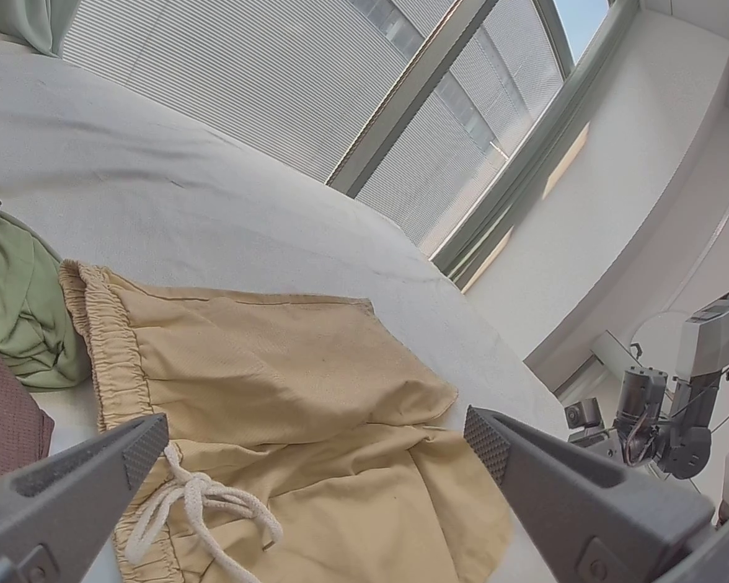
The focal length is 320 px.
Comparing point x=384, y=422 and point x=402, y=299, the more distant object is point x=402, y=299.
Of point x=387, y=113 and point x=248, y=104, the one nearer the lens is point x=248, y=104.
The Euclidean distance from point x=248, y=104 to point x=384, y=422 measures 116.8 cm.
The direct distance between point x=369, y=330 and point x=236, y=385 works out to 30.2 cm.
The depth of point x=236, y=385 is 19.8 cm.
Looking through the camera, point x=356, y=153 is about 141.0 cm away.
